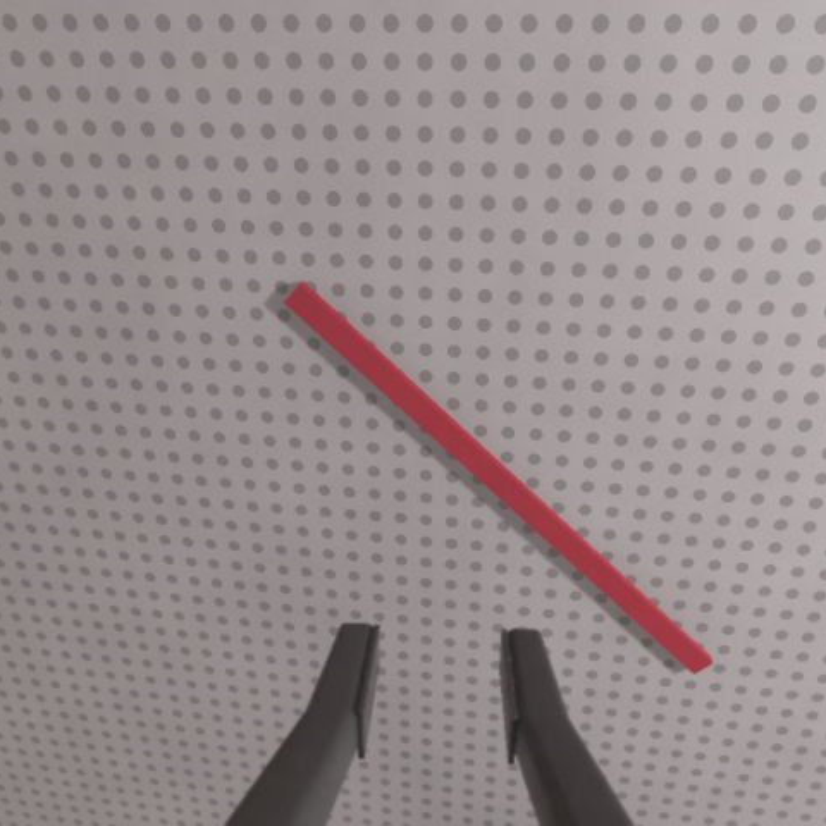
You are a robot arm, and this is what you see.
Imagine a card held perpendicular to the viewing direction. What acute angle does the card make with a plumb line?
approximately 63°
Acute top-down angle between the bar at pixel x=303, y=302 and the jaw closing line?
approximately 42°
